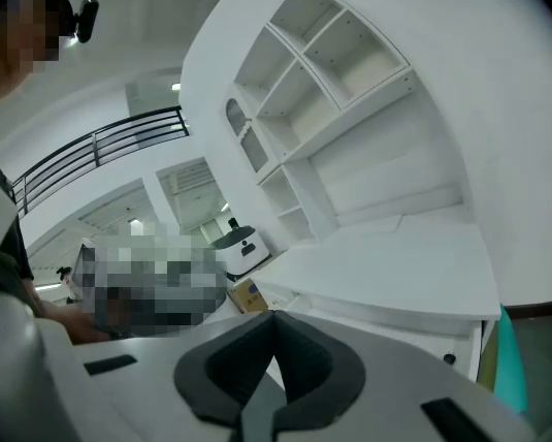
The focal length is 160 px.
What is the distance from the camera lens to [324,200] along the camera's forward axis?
0.951 metres

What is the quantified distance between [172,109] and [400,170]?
365.0 cm

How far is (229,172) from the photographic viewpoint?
6.151 feet

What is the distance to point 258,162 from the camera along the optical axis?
3.149 ft

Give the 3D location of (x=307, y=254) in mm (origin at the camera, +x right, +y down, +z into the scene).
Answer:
(174, 181, 820)

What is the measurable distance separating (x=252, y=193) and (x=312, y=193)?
91.6 centimetres

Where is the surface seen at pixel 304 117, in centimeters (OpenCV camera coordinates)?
(17.3, -62.1, 83.8)

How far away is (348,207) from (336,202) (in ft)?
0.257

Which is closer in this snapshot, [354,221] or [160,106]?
[354,221]

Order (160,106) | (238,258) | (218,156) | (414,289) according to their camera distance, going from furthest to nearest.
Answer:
(160,106) → (218,156) → (238,258) → (414,289)

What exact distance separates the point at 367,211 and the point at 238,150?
0.926 meters

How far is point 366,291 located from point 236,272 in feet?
4.187

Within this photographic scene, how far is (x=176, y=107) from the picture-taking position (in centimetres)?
238.7

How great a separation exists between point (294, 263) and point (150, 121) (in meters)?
3.433

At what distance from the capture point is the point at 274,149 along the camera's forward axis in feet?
2.706

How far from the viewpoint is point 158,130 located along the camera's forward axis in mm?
2191

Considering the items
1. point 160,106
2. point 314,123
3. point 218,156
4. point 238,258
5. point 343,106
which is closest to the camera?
point 343,106

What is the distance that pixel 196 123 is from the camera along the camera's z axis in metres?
2.053

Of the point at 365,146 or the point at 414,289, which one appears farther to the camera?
the point at 365,146

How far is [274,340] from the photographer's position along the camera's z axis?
0.304 feet

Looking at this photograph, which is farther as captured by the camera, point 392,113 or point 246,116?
point 246,116

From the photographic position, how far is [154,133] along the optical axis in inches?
84.68

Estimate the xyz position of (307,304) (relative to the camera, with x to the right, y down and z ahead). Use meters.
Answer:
(0.131, 0.334, 0.572)
